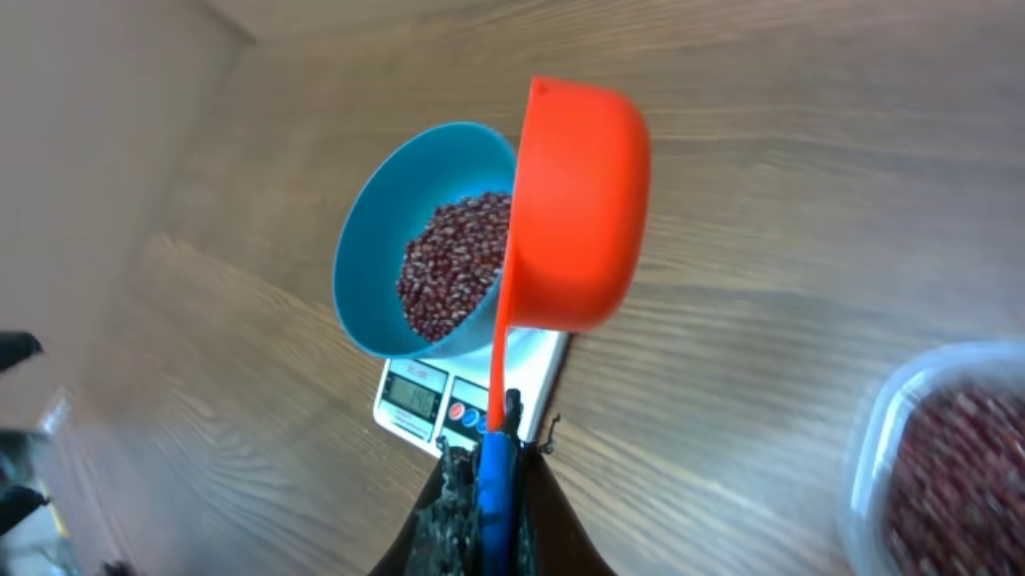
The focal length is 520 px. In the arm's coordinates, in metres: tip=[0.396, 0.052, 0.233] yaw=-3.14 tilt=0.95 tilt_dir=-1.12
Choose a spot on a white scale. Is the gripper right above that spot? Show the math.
White scale: at (433, 391)
Where the gripper would land: (736, 495)
Offset right in the image ≈ -0.209 m
Offset up in the image ≈ 0.076 m
Image right, in the arm's axes = (cos(yaw), sin(yaw)) = (cos(-3.14), sin(-3.14)) = (-1.000, -0.002)
Image up, in the arm's axes = (-sin(yaw), cos(yaw)) = (0.002, -1.000)
Move = offset right · image right + offset up · image up = -0.209 · (-1.000, -0.002) + 0.076 · (0.002, -1.000) = (0.209, -0.076) m
Goal = tip + move = (0.396, 0.052) + (0.209, -0.076) = (0.605, -0.024) m
Distance to move = √(0.209² + (-0.076)²) = 0.222 m
Lined up (within 0.02 m)? 0.222 ≥ 0.02, so no
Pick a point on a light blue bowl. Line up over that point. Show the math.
Light blue bowl: at (454, 165)
Where the gripper would land: (736, 495)
Offset right in the image ≈ -0.156 m
Offset up in the image ≈ 0.233 m
Image right, in the arm's axes = (cos(yaw), sin(yaw)) = (cos(-3.14), sin(-3.14)) = (-1.000, -0.002)
Image up, in the arm's axes = (-sin(yaw), cos(yaw)) = (0.002, -1.000)
Move = offset right · image right + offset up · image up = -0.156 · (-1.000, -0.002) + 0.233 · (0.002, -1.000) = (0.156, -0.233) m
Goal = tip + move = (0.396, 0.052) + (0.156, -0.233) = (0.552, -0.181) m
Distance to move = √(0.156² + (-0.233)²) = 0.280 m
Lined up already (within 0.02 m)? 0.280 ≥ 0.02, so no
